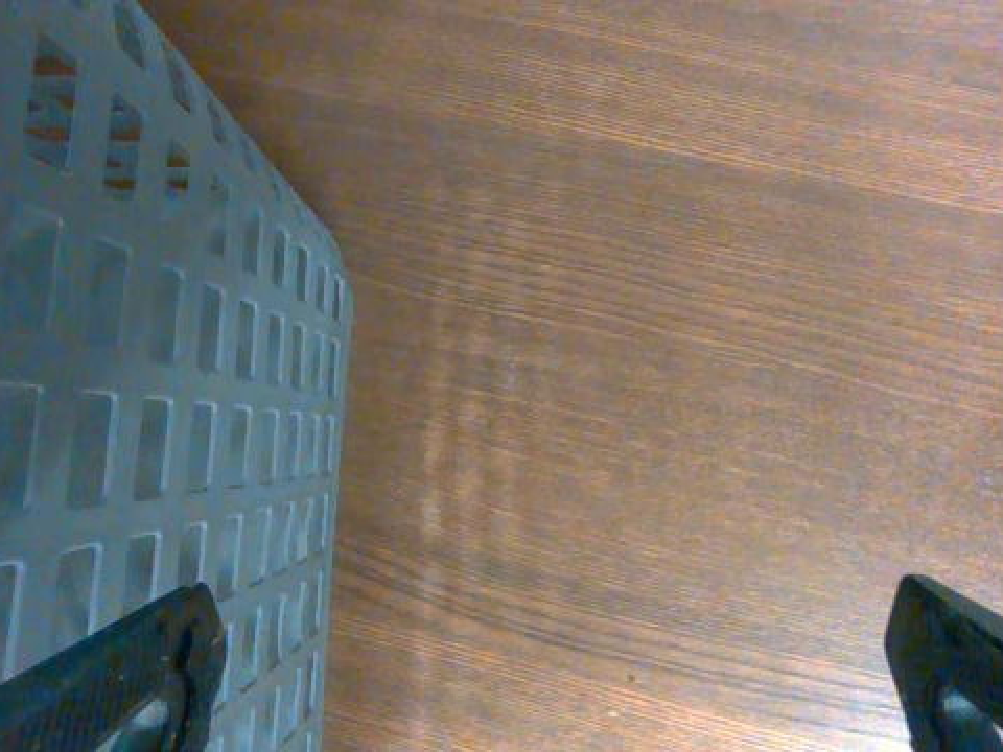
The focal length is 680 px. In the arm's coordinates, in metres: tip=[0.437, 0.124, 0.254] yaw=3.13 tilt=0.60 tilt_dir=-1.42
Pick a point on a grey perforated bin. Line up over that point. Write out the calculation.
Grey perforated bin: pixel (120, 458)
Where the gripper would land: (613, 509)
Offset right in the image: about -0.114 m
Offset up in the image: about 0.023 m
Image right, in the arm's axes = (cos(yaw), sin(yaw)) = (cos(3.13), sin(3.13)) = (-1.000, 0.012)
Image up, in the arm's axes = (-sin(yaw), cos(yaw)) = (-0.012, -1.000)
Move = offset right * image right + offset up * image up = -0.114 * (-1.000, 0.012) + 0.023 * (-0.012, -1.000) = (0.114, -0.024) m
New position = tip + move = (0.437, 0.124) + (0.114, -0.024) = (0.551, 0.100) m
Length of the move = sqrt(0.114^2 + (-0.024)^2) = 0.116 m
Lined up before moving (within 0.02 m)? 0.116 >= 0.02, so no
